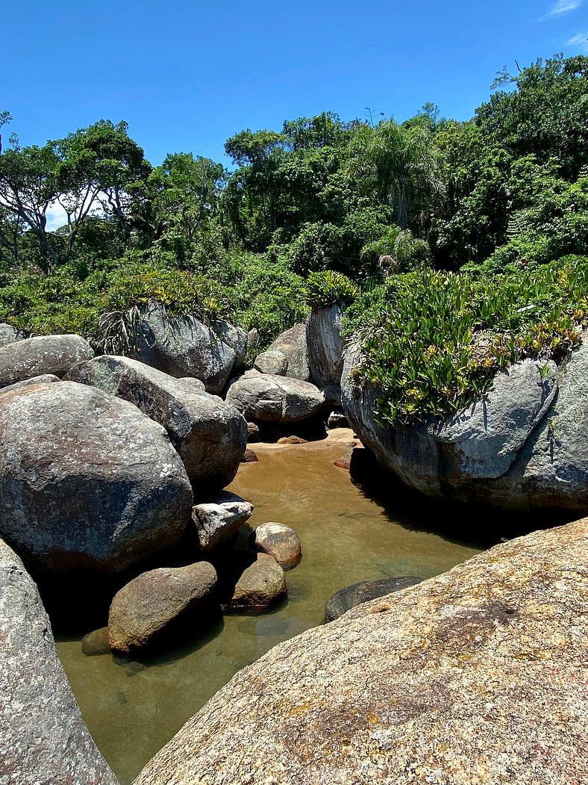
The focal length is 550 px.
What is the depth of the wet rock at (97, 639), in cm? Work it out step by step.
Edges: (97, 629), (97, 655)
Actual size ≈ 27.0 cm
Size in pixels = 655 - 629 = 26 px
Distance from the camera = focal length * actual size / size in pixels = 550 * 27.0 / 26 = 571.2 cm
